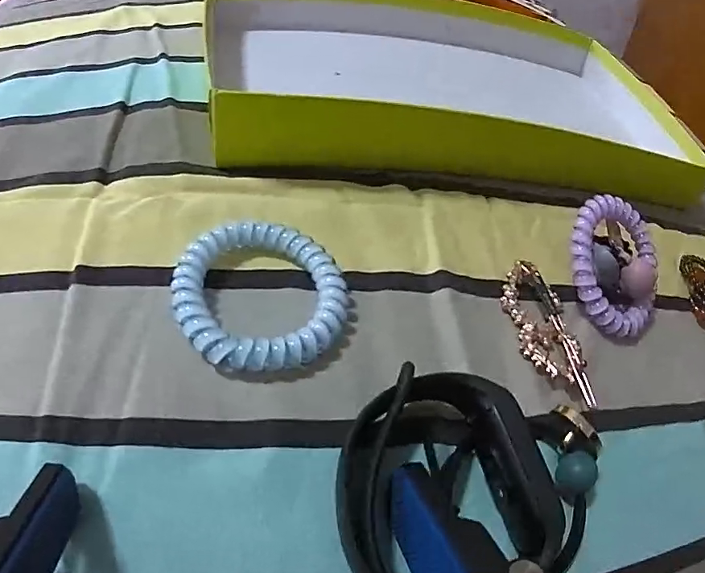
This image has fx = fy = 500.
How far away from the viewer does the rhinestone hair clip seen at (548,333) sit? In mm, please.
163 millimetres
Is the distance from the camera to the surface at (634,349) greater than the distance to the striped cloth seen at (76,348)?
yes
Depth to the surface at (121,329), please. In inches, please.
5.2 inches
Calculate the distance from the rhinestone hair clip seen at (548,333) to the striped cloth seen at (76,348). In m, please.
0.152 metres
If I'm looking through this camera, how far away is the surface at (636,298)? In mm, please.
172 millimetres
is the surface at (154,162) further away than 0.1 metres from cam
yes
